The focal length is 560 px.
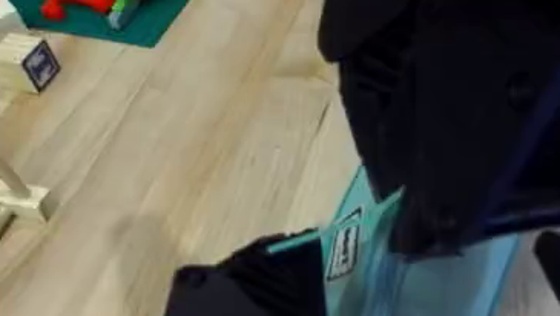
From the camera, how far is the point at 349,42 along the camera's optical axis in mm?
155

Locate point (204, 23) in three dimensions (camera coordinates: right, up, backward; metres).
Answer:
(-0.059, 0.106, -0.456)

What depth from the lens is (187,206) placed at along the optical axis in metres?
0.34

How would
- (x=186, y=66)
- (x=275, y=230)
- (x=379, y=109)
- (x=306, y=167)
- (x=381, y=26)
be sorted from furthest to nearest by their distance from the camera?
(x=186, y=66) > (x=306, y=167) > (x=275, y=230) > (x=379, y=109) > (x=381, y=26)

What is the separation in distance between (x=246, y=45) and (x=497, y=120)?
345 mm

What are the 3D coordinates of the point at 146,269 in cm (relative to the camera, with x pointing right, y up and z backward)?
(-7.5, -6.2, -31.3)

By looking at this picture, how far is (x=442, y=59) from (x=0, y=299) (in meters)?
0.29

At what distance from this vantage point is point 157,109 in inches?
15.64

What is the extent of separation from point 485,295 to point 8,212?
27.9 cm

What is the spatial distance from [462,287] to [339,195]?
0.15m

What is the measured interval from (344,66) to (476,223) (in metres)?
0.07

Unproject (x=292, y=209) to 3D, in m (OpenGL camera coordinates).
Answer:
(0.007, -0.030, -0.328)

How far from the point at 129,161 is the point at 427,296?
23.7 cm

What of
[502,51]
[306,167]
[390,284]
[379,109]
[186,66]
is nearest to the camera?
[502,51]

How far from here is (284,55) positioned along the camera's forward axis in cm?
42.0

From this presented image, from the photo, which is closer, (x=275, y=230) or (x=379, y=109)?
(x=379, y=109)

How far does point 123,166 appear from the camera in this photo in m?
0.37

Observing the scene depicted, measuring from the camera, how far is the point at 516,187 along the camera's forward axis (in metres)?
0.12

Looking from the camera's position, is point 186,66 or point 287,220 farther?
point 186,66

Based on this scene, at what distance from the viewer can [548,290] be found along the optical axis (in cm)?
27.7

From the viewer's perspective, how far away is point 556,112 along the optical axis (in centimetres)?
9.9

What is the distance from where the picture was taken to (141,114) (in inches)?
15.57

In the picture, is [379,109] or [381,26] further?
[379,109]
